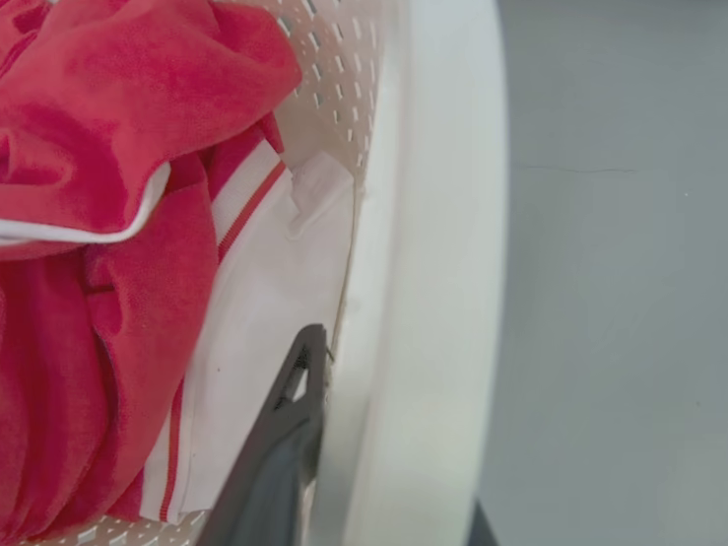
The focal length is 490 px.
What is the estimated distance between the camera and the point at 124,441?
5.52 inches

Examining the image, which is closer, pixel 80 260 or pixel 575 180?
pixel 80 260

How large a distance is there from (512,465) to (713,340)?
0.096 m

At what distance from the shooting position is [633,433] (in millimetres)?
204

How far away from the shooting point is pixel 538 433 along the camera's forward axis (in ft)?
0.681

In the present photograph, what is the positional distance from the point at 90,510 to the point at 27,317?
2.58 inches

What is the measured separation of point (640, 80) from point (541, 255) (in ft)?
0.294

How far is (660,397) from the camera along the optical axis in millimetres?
204

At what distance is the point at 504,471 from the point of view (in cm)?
20.8

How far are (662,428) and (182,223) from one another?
0.657ft

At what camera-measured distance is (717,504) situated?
200 millimetres

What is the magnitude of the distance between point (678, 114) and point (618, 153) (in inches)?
1.21

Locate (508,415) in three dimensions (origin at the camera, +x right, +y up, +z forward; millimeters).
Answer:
(60, -59, 209)

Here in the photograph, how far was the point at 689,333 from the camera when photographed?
205mm

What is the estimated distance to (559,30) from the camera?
218 millimetres

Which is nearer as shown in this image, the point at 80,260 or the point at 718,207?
the point at 80,260

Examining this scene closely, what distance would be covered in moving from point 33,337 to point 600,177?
21.7 centimetres

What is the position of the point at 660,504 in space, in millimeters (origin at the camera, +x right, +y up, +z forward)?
(118, -92, 202)

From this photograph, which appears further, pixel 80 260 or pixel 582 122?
pixel 582 122

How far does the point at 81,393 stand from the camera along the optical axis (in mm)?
131

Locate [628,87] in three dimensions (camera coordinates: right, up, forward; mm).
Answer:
(116, 82, 214)
